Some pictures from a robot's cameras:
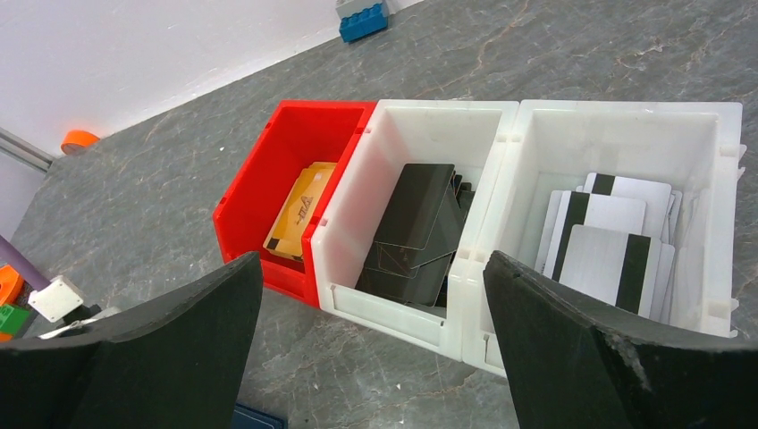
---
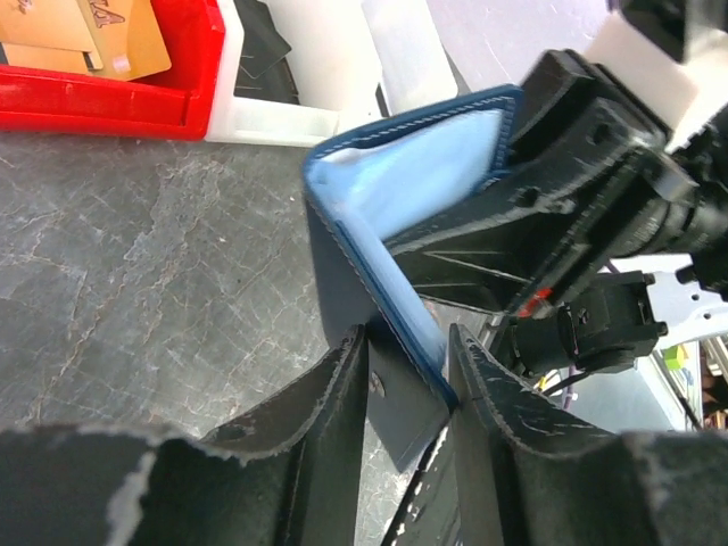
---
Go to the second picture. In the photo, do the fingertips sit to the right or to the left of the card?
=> right
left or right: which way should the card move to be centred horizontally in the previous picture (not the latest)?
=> left
